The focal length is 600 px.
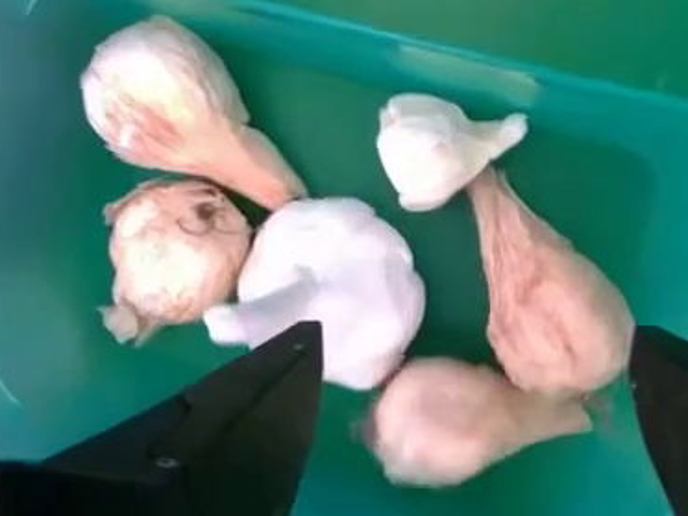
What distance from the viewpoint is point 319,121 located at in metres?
0.189

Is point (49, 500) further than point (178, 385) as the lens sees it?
No

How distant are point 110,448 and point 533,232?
126 mm

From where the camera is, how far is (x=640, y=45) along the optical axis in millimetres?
160

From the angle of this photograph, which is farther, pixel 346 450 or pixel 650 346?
pixel 346 450

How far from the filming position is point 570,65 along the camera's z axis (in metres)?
0.166

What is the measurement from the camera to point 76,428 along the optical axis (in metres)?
0.197

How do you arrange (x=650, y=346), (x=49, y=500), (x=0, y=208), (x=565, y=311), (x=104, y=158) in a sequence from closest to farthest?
1. (x=49, y=500)
2. (x=650, y=346)
3. (x=565, y=311)
4. (x=0, y=208)
5. (x=104, y=158)

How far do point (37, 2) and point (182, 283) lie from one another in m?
0.080

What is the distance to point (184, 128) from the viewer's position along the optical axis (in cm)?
17.4

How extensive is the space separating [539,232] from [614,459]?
3.17 inches

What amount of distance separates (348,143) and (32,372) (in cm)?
12.2

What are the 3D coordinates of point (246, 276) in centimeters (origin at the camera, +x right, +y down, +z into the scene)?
(-2.8, 0.5, 17.9)

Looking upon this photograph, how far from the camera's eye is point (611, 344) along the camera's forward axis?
0.484 feet

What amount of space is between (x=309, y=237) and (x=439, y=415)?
62 millimetres

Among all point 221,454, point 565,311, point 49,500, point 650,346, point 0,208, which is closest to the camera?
point 49,500

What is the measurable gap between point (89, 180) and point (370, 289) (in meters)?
0.099

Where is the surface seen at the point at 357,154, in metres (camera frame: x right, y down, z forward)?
(0.005, -0.032, 0.188)

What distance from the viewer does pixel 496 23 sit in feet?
0.558

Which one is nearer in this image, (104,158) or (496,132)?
(496,132)

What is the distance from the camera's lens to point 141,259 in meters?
0.175

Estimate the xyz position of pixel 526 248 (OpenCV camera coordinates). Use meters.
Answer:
(0.049, -0.003, 0.158)

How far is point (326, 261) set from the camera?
6.68 inches
